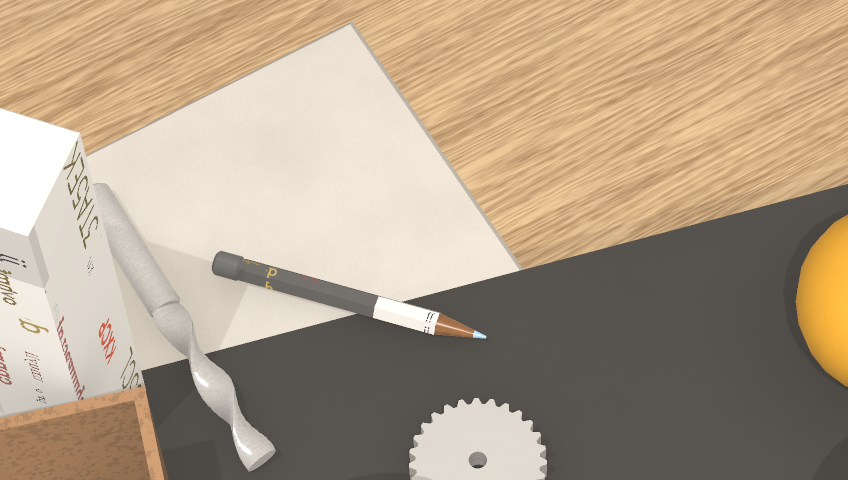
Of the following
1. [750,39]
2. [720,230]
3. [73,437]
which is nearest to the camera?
[73,437]

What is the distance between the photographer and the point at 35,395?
94.9cm

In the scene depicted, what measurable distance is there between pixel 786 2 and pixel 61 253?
129.3 cm

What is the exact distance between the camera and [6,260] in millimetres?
864

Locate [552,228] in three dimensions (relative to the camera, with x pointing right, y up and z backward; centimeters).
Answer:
(8.9, 0.8, -201.8)

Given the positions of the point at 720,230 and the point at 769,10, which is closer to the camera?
the point at 720,230

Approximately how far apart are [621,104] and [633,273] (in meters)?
1.043

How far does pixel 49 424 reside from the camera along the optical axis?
3.049 feet

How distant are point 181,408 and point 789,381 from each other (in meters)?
0.212

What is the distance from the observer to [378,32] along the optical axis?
2101 mm

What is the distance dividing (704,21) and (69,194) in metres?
1.276

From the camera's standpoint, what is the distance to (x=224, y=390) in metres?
1.002

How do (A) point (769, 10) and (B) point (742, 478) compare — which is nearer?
(B) point (742, 478)

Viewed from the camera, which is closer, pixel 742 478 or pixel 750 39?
pixel 742 478

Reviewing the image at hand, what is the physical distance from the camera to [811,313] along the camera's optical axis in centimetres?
97.4

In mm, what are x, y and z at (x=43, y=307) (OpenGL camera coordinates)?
(-116, -21, -884)

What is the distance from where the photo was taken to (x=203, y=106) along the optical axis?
107.0 cm

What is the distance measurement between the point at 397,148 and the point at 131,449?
168 millimetres

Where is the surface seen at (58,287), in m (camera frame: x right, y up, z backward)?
(-0.112, -0.014, -0.884)

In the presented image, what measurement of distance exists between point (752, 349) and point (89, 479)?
235 millimetres

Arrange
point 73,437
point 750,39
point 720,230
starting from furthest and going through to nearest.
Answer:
point 750,39 → point 720,230 → point 73,437

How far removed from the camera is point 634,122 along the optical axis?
2.058 meters

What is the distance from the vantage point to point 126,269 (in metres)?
1.027
